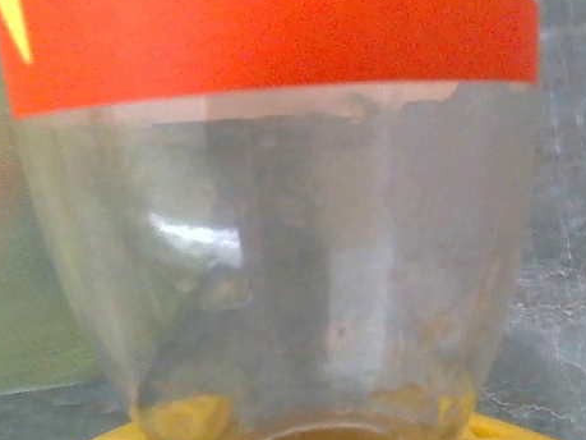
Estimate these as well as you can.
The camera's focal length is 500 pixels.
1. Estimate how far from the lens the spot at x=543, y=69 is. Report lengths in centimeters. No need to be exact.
Estimated at 27 cm.
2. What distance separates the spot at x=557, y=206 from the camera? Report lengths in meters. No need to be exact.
The camera is 0.25 m from the spot at x=557, y=206.
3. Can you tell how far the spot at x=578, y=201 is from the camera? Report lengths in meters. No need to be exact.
About 0.24 m from the camera.
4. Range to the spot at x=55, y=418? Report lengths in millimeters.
340 mm.
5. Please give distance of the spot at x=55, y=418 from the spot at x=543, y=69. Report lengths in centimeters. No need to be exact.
roughly 37 cm
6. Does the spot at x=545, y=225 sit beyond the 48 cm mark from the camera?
no
